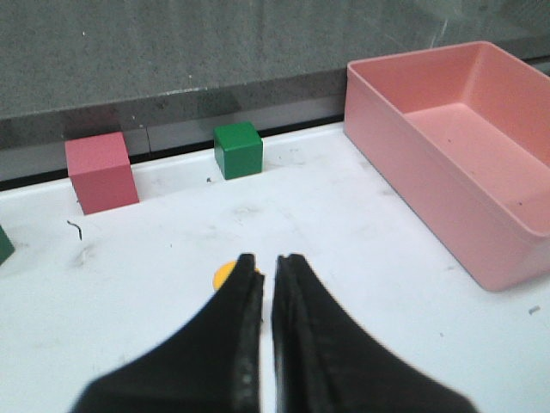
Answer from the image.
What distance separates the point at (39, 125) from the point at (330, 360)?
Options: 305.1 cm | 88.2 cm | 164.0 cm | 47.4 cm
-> 47.4 cm
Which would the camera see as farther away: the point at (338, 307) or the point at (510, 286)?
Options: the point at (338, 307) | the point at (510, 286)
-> the point at (510, 286)
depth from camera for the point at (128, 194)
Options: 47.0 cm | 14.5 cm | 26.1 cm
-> 47.0 cm
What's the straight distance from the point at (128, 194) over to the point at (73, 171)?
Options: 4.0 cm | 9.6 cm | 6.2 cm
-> 6.2 cm
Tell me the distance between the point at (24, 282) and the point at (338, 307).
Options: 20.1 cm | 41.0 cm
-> 41.0 cm
